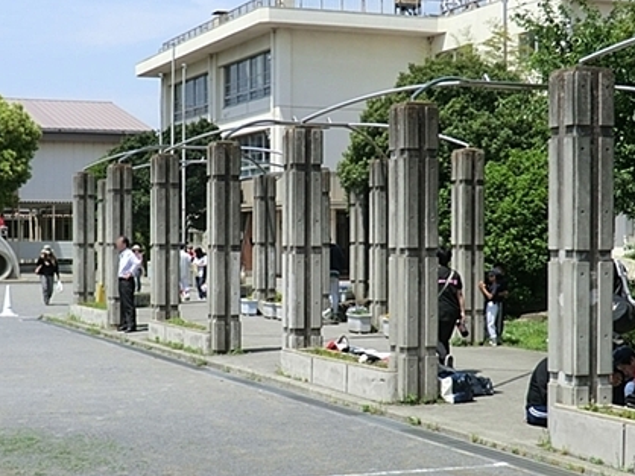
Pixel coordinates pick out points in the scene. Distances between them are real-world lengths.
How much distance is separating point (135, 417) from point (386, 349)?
998 centimetres

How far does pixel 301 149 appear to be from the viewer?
20.4 meters

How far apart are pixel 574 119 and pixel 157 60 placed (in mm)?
61493

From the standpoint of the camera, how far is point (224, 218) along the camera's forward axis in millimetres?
22997

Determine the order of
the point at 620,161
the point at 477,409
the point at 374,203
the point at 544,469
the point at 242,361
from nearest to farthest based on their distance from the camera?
1. the point at 544,469
2. the point at 477,409
3. the point at 242,361
4. the point at 620,161
5. the point at 374,203

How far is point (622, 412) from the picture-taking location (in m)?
12.1

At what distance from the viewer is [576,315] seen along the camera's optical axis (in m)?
13.1

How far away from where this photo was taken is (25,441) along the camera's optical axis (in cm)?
1337

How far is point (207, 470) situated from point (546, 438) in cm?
342

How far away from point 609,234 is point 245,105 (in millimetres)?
52487

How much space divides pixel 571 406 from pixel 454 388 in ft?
12.1

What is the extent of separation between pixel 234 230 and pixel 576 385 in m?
10.9

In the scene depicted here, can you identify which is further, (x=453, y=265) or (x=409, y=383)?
(x=453, y=265)

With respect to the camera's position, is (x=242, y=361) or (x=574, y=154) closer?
(x=574, y=154)

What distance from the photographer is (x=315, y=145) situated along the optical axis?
2056 cm

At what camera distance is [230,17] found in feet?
212

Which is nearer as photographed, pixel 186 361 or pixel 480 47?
pixel 186 361

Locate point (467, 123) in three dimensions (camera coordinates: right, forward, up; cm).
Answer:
(479, 4426, 365)

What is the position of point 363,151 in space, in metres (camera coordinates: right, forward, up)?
(1.79, 53.45, 3.35)

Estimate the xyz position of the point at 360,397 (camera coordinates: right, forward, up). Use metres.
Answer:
(0.53, 16.73, -1.94)

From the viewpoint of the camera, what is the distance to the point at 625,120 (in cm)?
2488

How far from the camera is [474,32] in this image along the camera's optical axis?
59.3 metres

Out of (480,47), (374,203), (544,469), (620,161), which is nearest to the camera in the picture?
(544,469)
